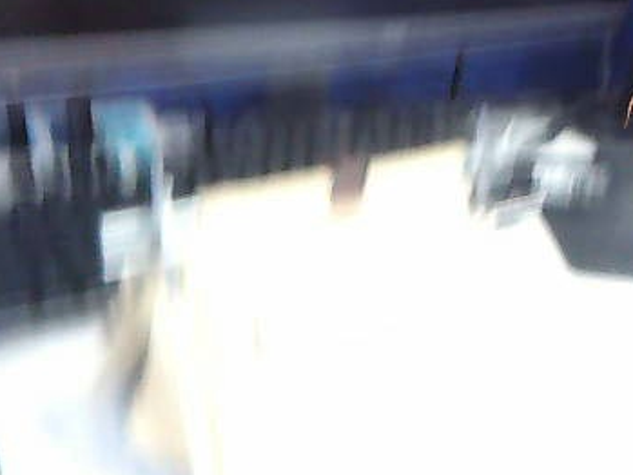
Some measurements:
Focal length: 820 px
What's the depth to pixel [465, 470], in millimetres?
435 millimetres, roughly.
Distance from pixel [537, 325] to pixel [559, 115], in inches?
That's roughly 13.9 inches.
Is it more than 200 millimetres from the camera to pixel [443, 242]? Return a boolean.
True
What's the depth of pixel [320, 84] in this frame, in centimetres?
That's 70.0 centimetres.
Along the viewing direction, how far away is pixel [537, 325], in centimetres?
Roughly 55.2 centimetres from the viewpoint.
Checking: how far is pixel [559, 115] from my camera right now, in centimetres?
I'd say 83.5 centimetres.
